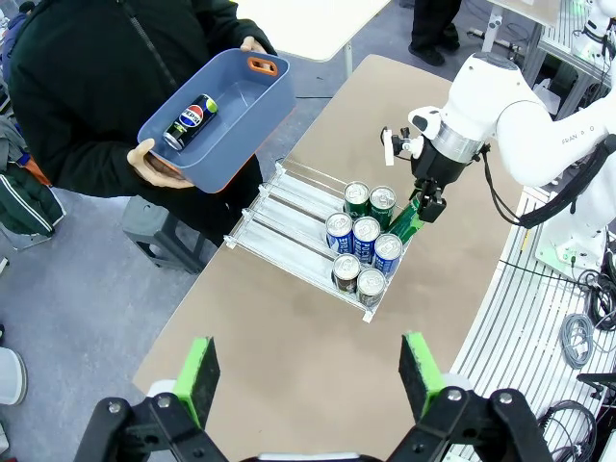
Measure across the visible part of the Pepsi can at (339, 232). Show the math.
Physical span ≈ 4.7 cm
Endpoints: (327, 234), (352, 232)
Apparent span = sqrt((352 - 327)^2 + (234 - 232)^2) = 25 px
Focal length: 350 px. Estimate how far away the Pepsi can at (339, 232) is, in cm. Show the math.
Depth = focal length * physical span / apparent span = 350 * 4.7 / 25 = 65.8 cm
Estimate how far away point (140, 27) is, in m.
0.529
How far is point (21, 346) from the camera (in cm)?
167.6
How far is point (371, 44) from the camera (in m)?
2.355
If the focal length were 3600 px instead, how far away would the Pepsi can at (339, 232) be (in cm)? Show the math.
Depth = focal length * physical span / apparent span = 3600 * 4.7 / 25 = 676.8 cm
